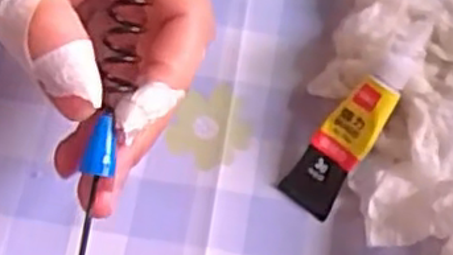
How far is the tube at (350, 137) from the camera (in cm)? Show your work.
Edges: (403, 56), (296, 205)
Actual size: about 6.5 cm
Size in pixels = sqrt((403 - 296)^2 + (205 - 56)^2) = 183 px
Focal length: about 820 px
Distance = focal length * actual size / size in pixels = 820 * 6.5 / 183 = 29.1 cm
